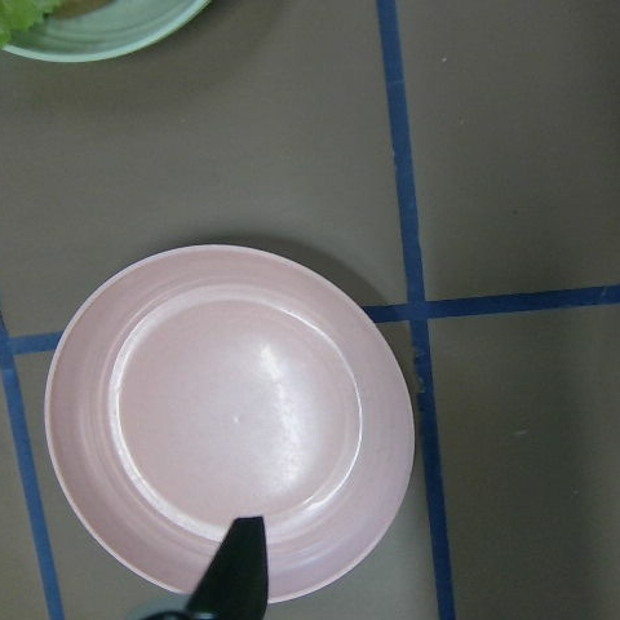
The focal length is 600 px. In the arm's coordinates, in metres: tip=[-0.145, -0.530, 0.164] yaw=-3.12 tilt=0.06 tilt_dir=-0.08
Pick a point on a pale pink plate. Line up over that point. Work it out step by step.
Pale pink plate: at (224, 388)
Spot straight below the gripper: (441, 380)
Error right in the image ≈ -0.123 m
Error up in the image ≈ -0.003 m
Image right, in the arm's axes = (cos(yaw), sin(yaw)) = (cos(-3.12), sin(-3.12)) = (-1.000, -0.022)
Image up, in the arm's axes = (-sin(yaw), cos(yaw)) = (0.022, -1.000)
Move = error right · image right + error up · image up = -0.123 · (-1.000, -0.022) + (-0.003) · (0.022, -1.000) = (0.123, 0.006) m
New position = tip + move = (-0.145, -0.530) + (0.123, 0.006) = (-0.022, -0.524) m
Distance to move = √(0.123² + 0.006²) = 0.123 m
Lined up already (within 0.02 m)? 0.123 ≥ 0.02, so no
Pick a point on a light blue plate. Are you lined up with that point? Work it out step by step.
Light blue plate: at (124, 26)
Spot straight below the gripper: (441, 380)
Error right in the image ≈ -0.160 m
Error up in the image ≈ 0.190 m
Image right, in the arm's axes = (cos(yaw), sin(yaw)) = (cos(-3.12), sin(-3.12)) = (-1.000, -0.022)
Image up, in the arm's axes = (-sin(yaw), cos(yaw)) = (0.022, -1.000)
Move = error right · image right + error up · image up = -0.160 · (-1.000, -0.022) + 0.190 · (0.022, -1.000) = (0.164, -0.186) m
New position = tip + move = (-0.145, -0.530) + (0.164, -0.186) = (0.019, -0.716) m
Distance to move = √(0.164² + (-0.186)²) = 0.248 m
Lined up (within 0.02 m)? 0.248 ≥ 0.02, so no
